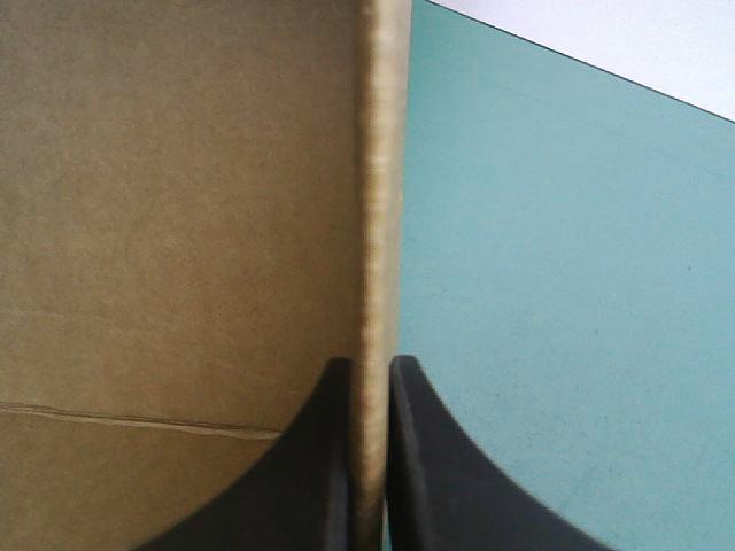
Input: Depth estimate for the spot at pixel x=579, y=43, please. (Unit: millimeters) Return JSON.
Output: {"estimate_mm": 479}
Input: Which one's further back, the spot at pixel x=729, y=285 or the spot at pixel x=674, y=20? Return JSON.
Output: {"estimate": "spot at pixel x=674, y=20"}
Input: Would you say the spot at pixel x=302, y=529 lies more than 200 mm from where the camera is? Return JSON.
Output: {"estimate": false}
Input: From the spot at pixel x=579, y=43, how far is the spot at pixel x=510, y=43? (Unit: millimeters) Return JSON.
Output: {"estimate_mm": 57}
